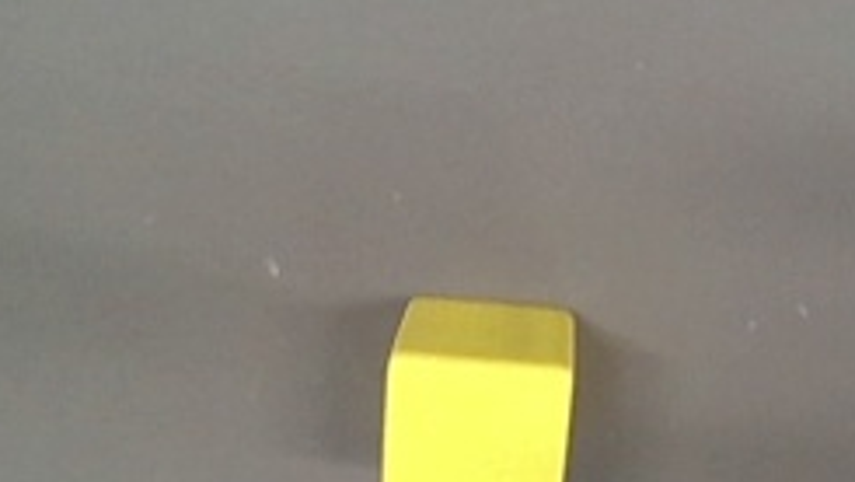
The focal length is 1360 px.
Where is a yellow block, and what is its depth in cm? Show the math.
Pixel: (483, 375)
Opposite edges: (385, 406), (569, 421)
Size in pixels = sqrt((569 - 385)^2 + (421 - 406)^2) = 185 px
True size: about 5.0 cm
Distance = focal length * true size / size in pixels = 1360 * 5.0 / 185 = 36.8 cm
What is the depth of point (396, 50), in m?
0.381
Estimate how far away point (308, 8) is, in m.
0.377
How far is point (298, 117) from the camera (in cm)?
38.9
